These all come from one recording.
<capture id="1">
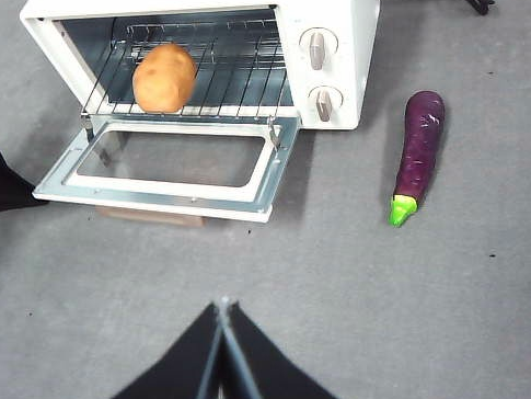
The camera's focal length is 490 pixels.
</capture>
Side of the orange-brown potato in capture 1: left.
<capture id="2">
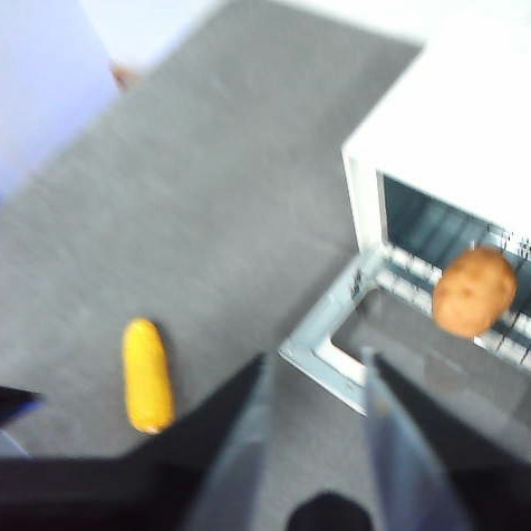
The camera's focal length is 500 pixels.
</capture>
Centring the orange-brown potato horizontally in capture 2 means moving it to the left.
